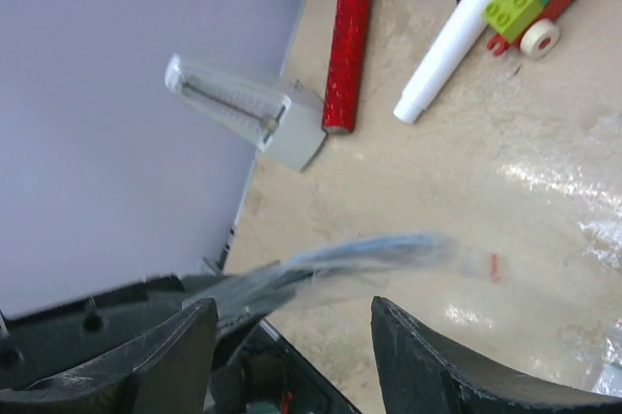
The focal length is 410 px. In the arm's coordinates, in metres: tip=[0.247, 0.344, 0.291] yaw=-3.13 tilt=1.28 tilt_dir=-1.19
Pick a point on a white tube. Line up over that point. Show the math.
White tube: pixel (467, 23)
Spot straight below the gripper: (563, 329)
Offset right in the picture ≈ -0.026 m
Offset up in the picture ≈ 0.277 m
Picture right, in the arm's axes = (cos(yaw), sin(yaw)) = (cos(-3.13), sin(-3.13)) = (-1.000, -0.012)
Picture up, in the arm's axes = (-sin(yaw), cos(yaw)) = (0.012, -1.000)
Move = offset right × picture right + offset up × picture up = -0.026 × (-1.000, -0.012) + 0.277 × (0.012, -1.000) = (0.029, -0.277) m
Goal = tip + move = (0.247, 0.344) + (0.029, -0.277) = (0.276, 0.067) m
Distance to move = √(0.029² + (-0.277)²) = 0.279 m
Already lined up (within 0.02 m)? 0.279 ≥ 0.02, so no
